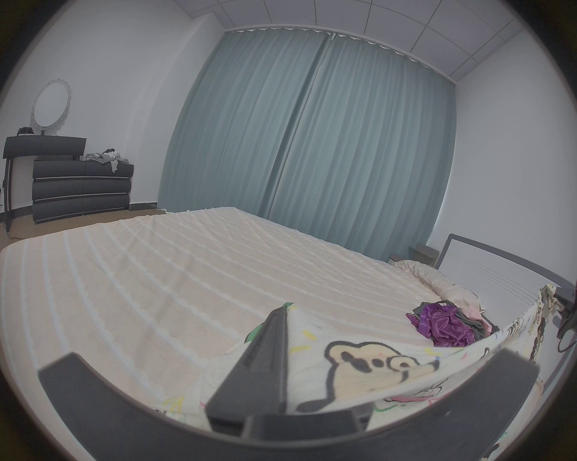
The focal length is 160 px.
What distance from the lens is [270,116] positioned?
133.8 cm

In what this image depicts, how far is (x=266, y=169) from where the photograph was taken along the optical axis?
1.432 metres

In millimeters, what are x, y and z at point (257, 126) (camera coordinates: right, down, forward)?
(-308, -1046, 1376)

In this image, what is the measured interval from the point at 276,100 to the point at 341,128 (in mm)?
715

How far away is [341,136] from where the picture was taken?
128.4 cm

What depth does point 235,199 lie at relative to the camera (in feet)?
5.031

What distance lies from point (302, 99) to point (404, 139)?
109.5cm

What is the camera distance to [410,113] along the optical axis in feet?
3.630

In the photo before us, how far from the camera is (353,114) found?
4.013 feet

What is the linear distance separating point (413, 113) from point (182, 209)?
2.825 m

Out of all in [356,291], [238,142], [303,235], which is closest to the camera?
[356,291]

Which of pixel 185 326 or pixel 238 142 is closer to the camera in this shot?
pixel 185 326

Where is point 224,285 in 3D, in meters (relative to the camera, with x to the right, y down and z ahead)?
(-0.157, 0.136, 0.356)

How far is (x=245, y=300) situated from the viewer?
0.334 meters

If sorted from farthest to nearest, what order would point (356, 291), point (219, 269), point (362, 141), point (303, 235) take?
point (362, 141) > point (303, 235) > point (356, 291) > point (219, 269)

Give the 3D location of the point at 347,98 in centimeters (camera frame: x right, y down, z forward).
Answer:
(59.3, -130.5, 119.8)

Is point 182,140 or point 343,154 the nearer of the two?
point 343,154

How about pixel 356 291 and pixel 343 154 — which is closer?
pixel 356 291

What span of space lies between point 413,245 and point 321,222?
110.9cm

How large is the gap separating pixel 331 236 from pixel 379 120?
1.253 m

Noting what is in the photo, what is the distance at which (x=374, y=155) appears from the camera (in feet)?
4.141

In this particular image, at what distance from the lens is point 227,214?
1014mm

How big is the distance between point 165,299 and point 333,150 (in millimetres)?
1539
